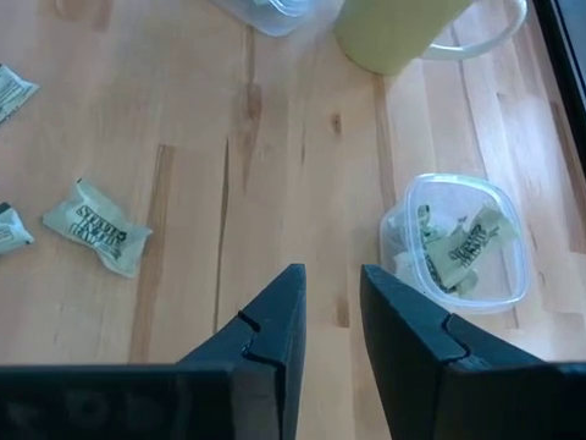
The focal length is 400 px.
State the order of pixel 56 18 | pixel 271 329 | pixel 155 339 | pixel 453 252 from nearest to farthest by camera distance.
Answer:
pixel 271 329
pixel 155 339
pixel 453 252
pixel 56 18

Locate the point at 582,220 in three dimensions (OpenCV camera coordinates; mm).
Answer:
(274, 1, 365)

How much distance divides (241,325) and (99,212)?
18.7 cm

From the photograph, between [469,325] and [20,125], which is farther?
[20,125]

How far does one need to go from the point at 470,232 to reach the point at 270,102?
16.8 cm

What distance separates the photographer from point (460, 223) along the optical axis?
0.25m

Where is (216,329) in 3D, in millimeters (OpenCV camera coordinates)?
(-43, 63, 229)

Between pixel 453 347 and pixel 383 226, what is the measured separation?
22.4 cm

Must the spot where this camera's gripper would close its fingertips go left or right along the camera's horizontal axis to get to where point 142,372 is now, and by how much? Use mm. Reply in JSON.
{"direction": "left", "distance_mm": 27}

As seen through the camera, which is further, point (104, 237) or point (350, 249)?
point (350, 249)

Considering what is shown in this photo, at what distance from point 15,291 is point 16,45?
154 millimetres

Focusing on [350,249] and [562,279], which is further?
[562,279]

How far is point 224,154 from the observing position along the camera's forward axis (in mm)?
270

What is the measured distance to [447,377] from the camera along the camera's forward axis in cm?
6.0

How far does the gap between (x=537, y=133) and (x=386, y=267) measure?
0.810 feet

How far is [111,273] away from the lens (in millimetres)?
222

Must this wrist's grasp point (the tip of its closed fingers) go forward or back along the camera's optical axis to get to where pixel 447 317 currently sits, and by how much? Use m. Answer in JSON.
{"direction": "back", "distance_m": 0.033}

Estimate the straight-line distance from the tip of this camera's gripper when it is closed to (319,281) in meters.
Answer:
0.15

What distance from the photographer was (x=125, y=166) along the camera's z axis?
245 mm

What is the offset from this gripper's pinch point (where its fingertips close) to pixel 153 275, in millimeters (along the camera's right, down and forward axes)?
(-93, 14, 120)

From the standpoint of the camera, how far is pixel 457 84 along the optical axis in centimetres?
37.5

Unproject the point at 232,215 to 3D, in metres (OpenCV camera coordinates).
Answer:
(-0.038, -0.003, 0.256)

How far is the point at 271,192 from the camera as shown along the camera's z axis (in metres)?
0.27

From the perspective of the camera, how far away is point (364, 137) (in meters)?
0.32

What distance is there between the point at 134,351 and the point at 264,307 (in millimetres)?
163

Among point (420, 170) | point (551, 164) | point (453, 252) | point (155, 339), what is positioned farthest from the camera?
point (551, 164)

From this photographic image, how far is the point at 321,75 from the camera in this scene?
0.32 m
